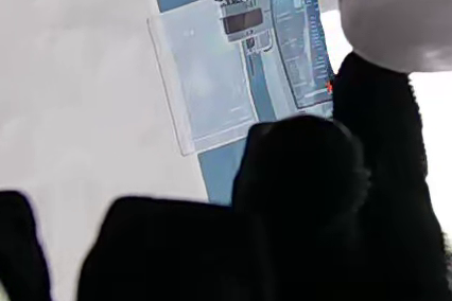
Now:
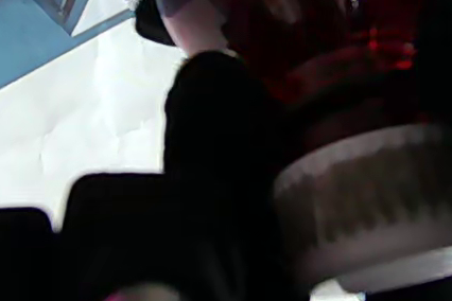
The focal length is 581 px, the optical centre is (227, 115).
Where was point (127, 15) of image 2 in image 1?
out of view
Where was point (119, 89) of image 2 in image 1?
out of view
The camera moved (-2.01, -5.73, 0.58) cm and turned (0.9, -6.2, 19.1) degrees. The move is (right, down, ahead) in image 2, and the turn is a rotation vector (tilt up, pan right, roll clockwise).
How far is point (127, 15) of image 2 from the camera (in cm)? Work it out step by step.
In image 1: out of view, so can't triangulate
Depth ≈ 79.8 cm
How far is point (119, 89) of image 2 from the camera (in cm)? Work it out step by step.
In image 1: out of view, so can't triangulate
Depth ≈ 74.0 cm
